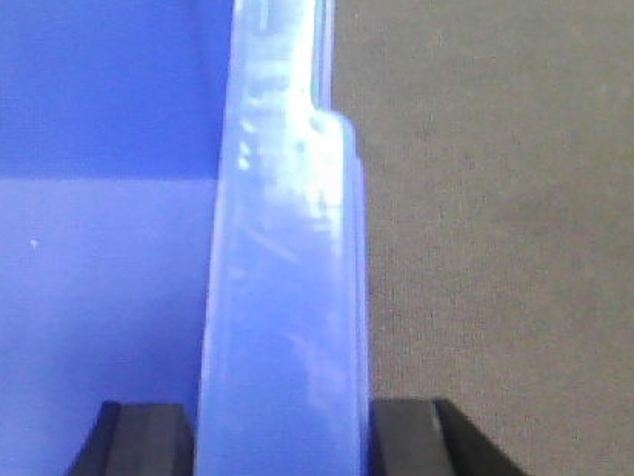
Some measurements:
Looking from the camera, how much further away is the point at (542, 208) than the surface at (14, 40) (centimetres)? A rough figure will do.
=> Roughly 29 cm
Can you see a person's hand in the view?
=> No, there is no person's hand in view.
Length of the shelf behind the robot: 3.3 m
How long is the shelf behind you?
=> The shelf behind me is 3.3 m long.
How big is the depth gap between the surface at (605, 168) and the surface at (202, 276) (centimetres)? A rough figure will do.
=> Roughly 27 cm
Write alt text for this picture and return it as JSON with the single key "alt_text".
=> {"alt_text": "Close-up of a glossy blue rim between two dark gripper fingers, beside a brownish-grey surface"}
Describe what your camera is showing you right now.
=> I see a close-up of a shiny blue object, probably plastic, with a rounded rim running up the middle of the view and a blue interior on the left. To the right is a plain brownish-grey surface. Two dark gripper fingers show at the bottom edge, one on each side of the rim.
